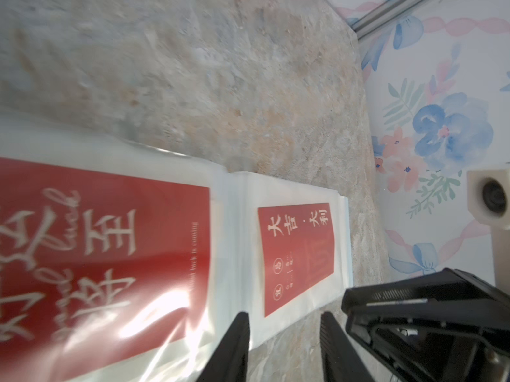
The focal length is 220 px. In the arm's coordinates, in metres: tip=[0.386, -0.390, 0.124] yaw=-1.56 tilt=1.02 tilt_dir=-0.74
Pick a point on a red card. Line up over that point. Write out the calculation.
Red card: at (295, 228)
Going straight down, the gripper lands at: (199, 294)
Offset right in the image ≈ 0.114 m
Offset up in the image ≈ 0.047 m
Image right, in the arm's axes = (cos(yaw), sin(yaw)) = (cos(-1.56), sin(-1.56)) = (0.011, -1.000)
Image up, in the arm's axes = (-sin(yaw), cos(yaw)) = (1.000, 0.011)
Move = offset right × image right + offset up × image up = 0.114 × (0.011, -1.000) + 0.047 × (1.000, 0.011) = (0.048, -0.113) m
New position = tip + move = (0.386, -0.390) + (0.048, -0.113) = (0.434, -0.503) m
Length of the move = √(0.048² + (-0.113)²) = 0.123 m
Lined up before the move (within 0.02 m)? 0.123 ≥ 0.02, so no
